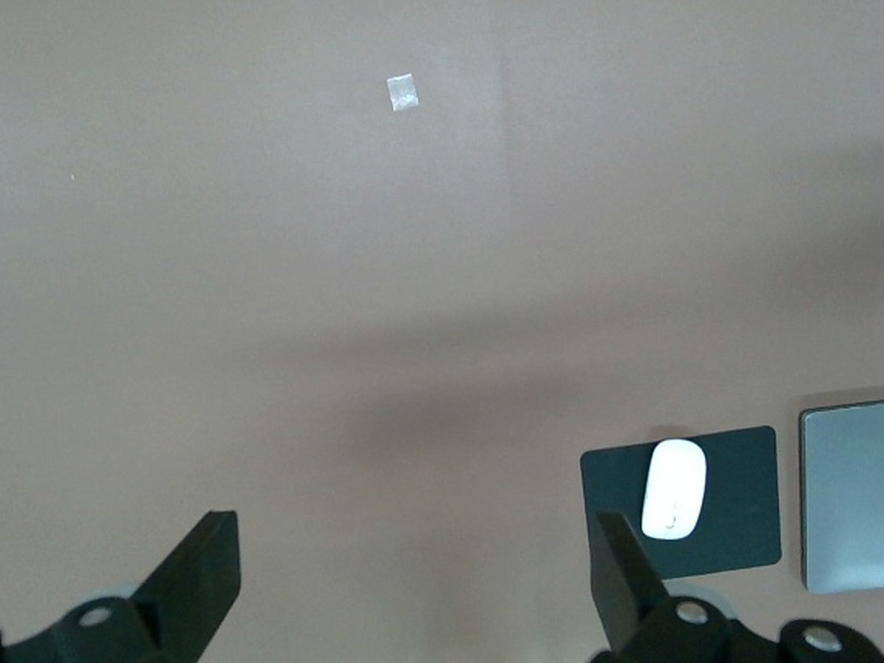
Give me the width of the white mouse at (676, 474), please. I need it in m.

approximately 0.059 metres

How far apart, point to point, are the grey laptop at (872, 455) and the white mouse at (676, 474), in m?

approximately 0.210 metres

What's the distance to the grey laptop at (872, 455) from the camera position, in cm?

approximately 62.0 centimetres

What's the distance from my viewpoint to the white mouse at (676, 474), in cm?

approximately 61.3 centimetres

